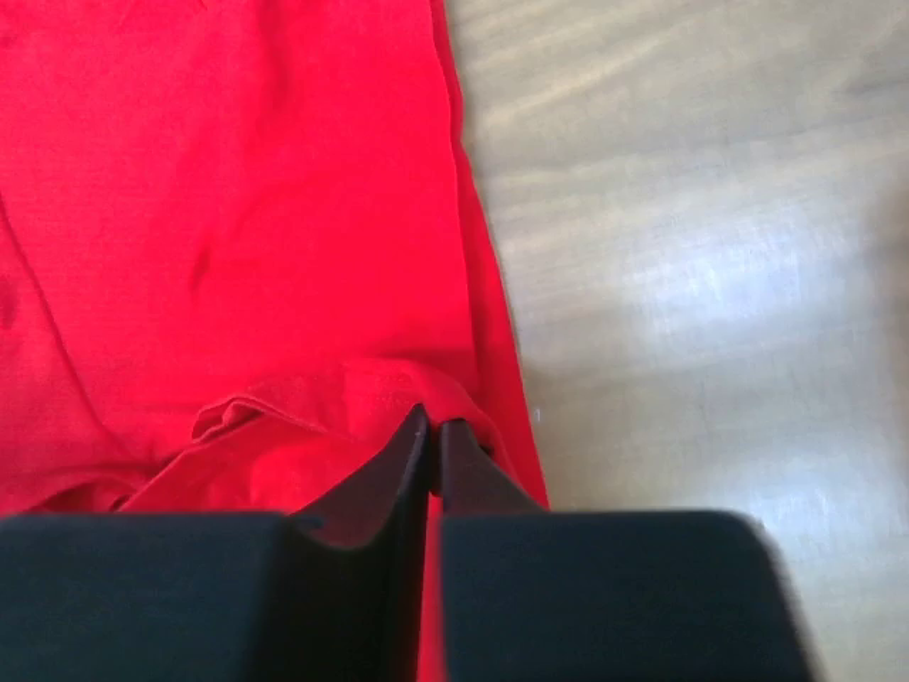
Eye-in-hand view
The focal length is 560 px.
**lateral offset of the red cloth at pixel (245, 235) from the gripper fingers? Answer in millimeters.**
73 millimeters to the left

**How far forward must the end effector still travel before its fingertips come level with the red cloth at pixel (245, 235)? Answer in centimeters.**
8.4 centimeters

